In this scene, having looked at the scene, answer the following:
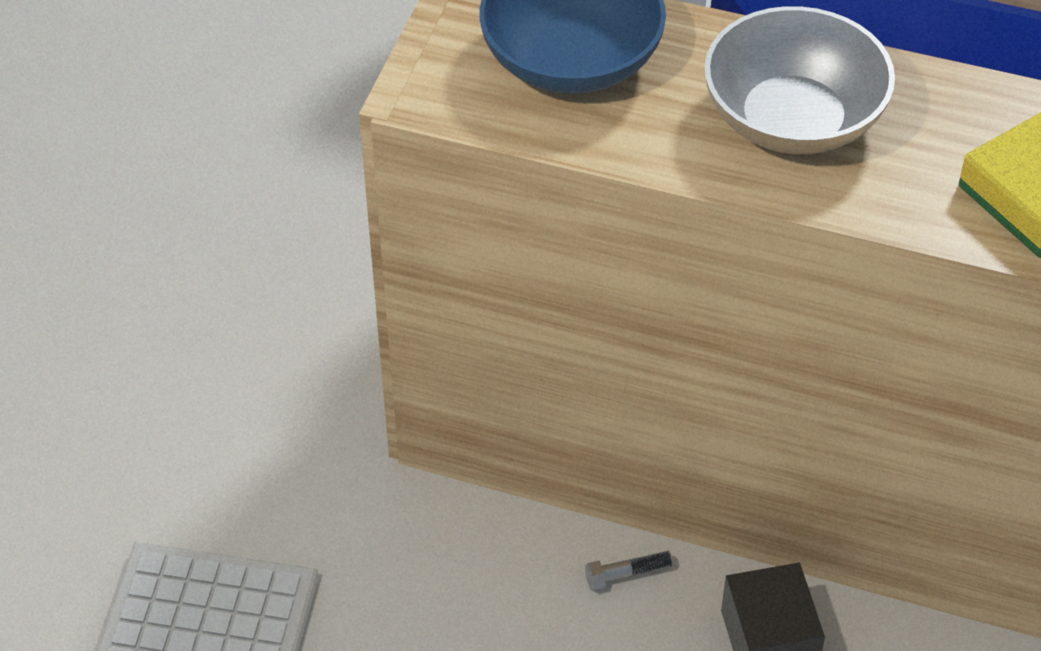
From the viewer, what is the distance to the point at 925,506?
137.0 centimetres

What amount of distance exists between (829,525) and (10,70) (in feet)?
2.651

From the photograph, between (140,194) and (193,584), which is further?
(140,194)

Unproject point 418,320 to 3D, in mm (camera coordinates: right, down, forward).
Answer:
(-67, -3, 1394)

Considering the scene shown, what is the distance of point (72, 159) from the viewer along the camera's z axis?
1721 millimetres

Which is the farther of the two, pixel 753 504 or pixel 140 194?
pixel 140 194

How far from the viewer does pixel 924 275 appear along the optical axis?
1.208m

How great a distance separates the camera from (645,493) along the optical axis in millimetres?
1460

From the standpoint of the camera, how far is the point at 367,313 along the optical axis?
5.313ft

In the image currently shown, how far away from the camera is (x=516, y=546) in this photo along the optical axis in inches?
58.57

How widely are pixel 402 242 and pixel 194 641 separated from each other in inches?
12.25

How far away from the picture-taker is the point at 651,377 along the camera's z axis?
53.54 inches

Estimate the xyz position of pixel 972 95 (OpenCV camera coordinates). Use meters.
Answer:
(0.269, -0.137, 1.272)

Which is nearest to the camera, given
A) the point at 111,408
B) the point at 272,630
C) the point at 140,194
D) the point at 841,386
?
the point at 841,386

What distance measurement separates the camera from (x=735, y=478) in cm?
141.3

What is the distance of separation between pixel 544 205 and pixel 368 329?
1.226 ft

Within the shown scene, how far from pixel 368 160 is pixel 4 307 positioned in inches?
17.92
